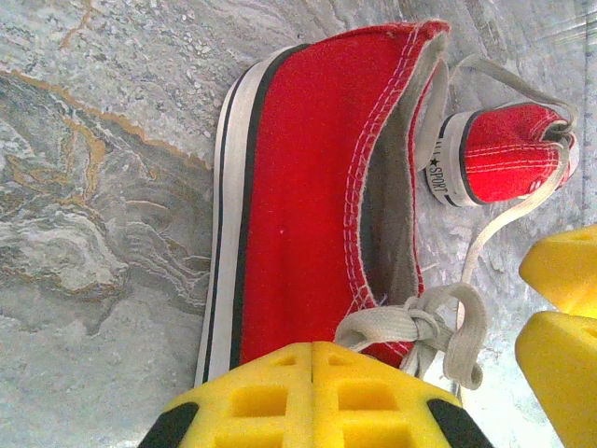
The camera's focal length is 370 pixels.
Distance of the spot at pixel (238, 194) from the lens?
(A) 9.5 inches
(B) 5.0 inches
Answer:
B
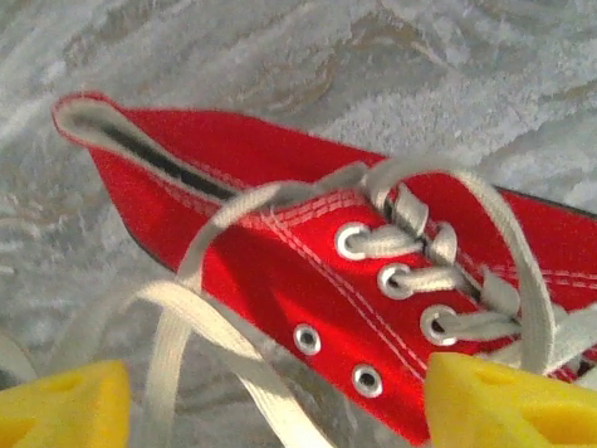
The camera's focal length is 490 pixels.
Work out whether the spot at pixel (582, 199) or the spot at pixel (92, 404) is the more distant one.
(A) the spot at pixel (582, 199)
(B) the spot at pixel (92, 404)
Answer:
A
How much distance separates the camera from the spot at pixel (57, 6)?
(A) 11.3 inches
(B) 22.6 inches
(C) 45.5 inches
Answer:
A
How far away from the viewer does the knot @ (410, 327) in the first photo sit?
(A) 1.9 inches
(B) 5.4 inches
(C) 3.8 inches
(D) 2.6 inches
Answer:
C
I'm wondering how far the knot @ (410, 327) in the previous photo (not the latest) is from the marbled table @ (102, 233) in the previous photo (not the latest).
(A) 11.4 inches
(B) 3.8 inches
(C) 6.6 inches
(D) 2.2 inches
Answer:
B
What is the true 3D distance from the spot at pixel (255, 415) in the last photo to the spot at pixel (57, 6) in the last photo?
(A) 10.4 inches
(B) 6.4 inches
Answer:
A
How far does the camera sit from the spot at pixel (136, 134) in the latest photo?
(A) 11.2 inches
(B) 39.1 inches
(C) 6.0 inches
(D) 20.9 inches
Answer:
C
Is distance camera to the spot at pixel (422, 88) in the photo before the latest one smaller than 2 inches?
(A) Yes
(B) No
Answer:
B
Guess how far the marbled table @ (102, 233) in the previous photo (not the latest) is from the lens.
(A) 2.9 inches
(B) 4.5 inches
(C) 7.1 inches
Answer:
B
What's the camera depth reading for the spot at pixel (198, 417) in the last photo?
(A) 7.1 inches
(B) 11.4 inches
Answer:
A
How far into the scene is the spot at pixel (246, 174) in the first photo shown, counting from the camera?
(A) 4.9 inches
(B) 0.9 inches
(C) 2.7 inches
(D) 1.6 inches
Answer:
A
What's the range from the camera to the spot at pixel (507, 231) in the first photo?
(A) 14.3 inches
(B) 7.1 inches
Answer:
A
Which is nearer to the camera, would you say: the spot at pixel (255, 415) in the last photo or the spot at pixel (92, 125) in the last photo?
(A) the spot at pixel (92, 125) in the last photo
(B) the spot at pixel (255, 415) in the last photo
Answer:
A
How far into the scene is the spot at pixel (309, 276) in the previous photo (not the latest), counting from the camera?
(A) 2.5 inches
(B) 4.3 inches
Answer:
B
